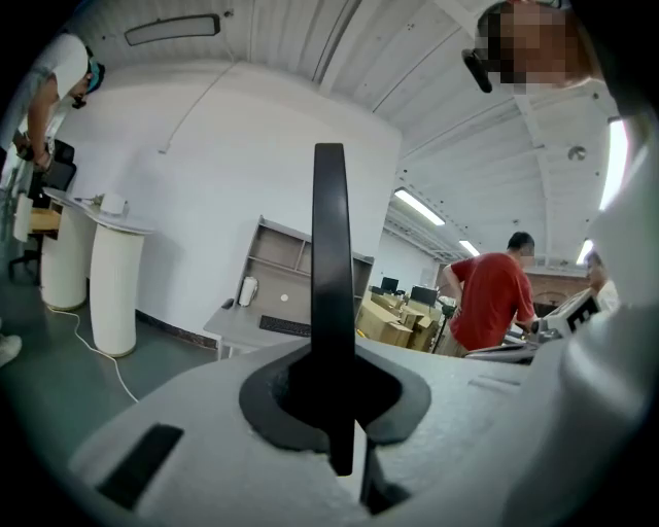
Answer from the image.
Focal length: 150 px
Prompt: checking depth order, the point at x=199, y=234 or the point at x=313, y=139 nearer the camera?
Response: the point at x=199, y=234

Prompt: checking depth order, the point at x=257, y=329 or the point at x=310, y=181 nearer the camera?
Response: the point at x=257, y=329

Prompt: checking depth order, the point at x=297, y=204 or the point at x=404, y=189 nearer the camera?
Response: the point at x=297, y=204

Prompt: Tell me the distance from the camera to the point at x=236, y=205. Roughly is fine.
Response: 945 millimetres

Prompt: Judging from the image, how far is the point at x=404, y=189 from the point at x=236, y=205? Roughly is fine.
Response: 2066 millimetres

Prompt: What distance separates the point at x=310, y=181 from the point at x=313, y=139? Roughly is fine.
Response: 403 millimetres

